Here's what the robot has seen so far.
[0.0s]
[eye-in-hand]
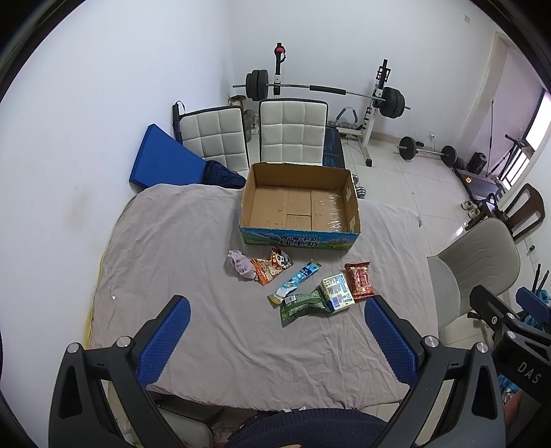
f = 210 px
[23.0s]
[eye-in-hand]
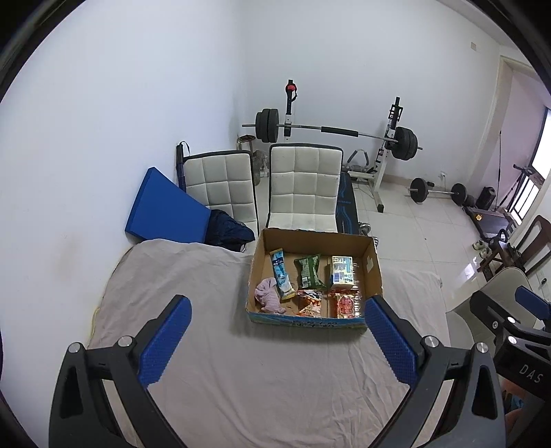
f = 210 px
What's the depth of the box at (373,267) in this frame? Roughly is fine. ~566 mm
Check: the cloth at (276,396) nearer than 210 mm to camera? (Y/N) N
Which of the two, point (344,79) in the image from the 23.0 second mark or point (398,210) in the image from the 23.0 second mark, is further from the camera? Point (398,210) in the image from the 23.0 second mark
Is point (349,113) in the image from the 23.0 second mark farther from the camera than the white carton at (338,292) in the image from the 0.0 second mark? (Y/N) Y
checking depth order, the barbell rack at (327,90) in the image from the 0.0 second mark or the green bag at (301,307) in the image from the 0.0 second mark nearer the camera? The green bag
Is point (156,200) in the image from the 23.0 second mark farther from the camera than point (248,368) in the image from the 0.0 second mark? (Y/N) Y
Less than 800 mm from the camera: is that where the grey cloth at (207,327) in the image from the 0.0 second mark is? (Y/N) Y
